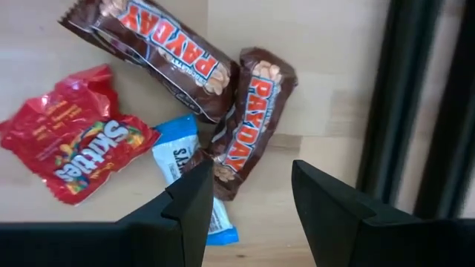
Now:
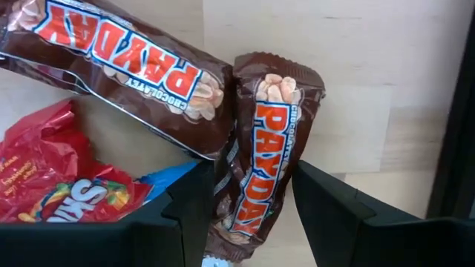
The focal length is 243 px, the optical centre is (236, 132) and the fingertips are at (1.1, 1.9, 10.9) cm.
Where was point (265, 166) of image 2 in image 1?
[252, 119]
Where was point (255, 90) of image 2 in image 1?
[252, 69]
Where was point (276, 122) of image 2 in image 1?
[263, 90]
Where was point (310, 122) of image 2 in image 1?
[286, 97]
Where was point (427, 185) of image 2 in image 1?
[359, 149]
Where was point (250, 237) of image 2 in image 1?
[235, 173]
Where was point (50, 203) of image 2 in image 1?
[87, 136]
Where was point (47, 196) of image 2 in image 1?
[86, 131]
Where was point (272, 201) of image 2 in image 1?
[255, 147]
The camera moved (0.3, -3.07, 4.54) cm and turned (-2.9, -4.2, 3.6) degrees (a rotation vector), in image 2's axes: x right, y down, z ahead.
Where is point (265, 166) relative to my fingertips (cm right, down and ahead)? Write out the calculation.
In image 1: (252, 119)
Lens distortion: small
With the camera's turn undone = (252, 119) rotated by (2.9, 4.2, -3.6) degrees = (269, 105)
Disparity in y = 105 - 166 = -61 px
Pixels from centre = 105 - 132 = -27 px
Depth = (focal length × move down - pixels from centre × move ahead) / disparity = (243 × (-3.07) - (-27) × 4.54) / (-61) = (-746.01 - (-122.58)) / (-61) = -623.43 / (-61) = 10.2 cm
Right of the camera = (x - centre x) × depth / focal length = (265 - 236) × 10.2 / 243 = 1.2 cm
Down from the camera = (y - centre y) × depth / focal length = (166 - 132) × 10.2 / 243 = 1.4 cm
Offset = (right, down, depth) - fingertips = (1.2, 1.4, 10.2) - (1.1, 1.9, 10.9) = (0.1, -0.5, -0.7) cm
Between the fingers? yes
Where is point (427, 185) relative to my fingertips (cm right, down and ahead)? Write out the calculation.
In image 1: (359, 149)
Lens distortion: small
With the camera's turn undone = (359, 149) rotated by (2.9, 4.2, -3.6) degrees = (383, 128)
Disparity in y = 128 - 185 = -57 px
Pixels from centre = 128 - 132 = -4 px
Depth = (focal length × move down - pixels from centre × move ahead) / disparity = (243 × (-3.07) - (-4) × 4.54) / (-57) = (-746.01 - (-18.16)) / (-57) = -727.85 / (-57) = 12.8 cm
Right of the camera = (x - centre x) × depth / focal length = (427 - 236) × 12.8 / 243 = 10.1 cm
Down from the camera = (y - centre y) × depth / focal length = (185 - 132) × 12.8 / 243 = 2.8 cm
Offset = (right, down, depth) - fingertips = (10.1, 2.8, 12.8) - (1.1, 1.9, 10.9) = (9.0, 0.9, 1.9) cm
Between the fingers? no
